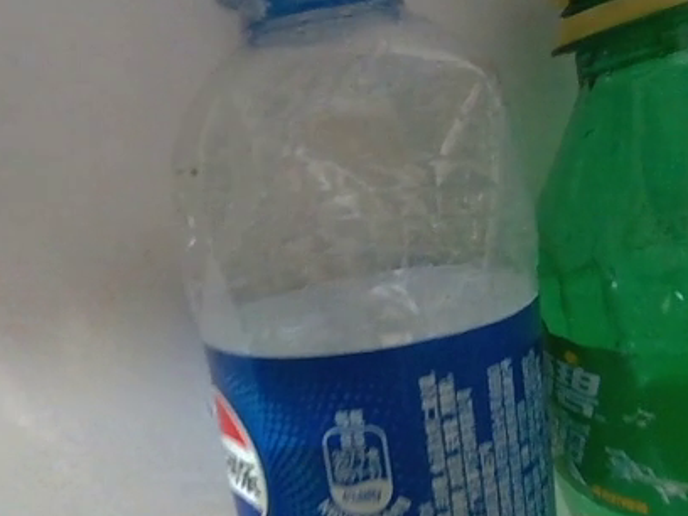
nearer the camera? the spot at (344,306) or the spot at (577,459)
Answer in a sentence.
That's the spot at (344,306).

Estimate the distance from the camera to the green bottle at (668,311). Tell me briefly.
About 10.0 cm.

What's the camera's distance to the blue-capped bottle at (363,395)? Answer in a sentence.
Its depth is about 8.7 cm.

Tell me: the spot at (552,135) or the spot at (427,290), which is nearer the camera? Answer in a sentence.
The spot at (427,290) is nearer the lens.

Depth estimate for the spot at (473,351), please. Tell me briefly.
Depth: 9.1 cm.

Find the real distance, not the image one, between the spot at (427,290) and the blue-capped bottle at (363,395). Tell me briefly.
approx 1.6 cm

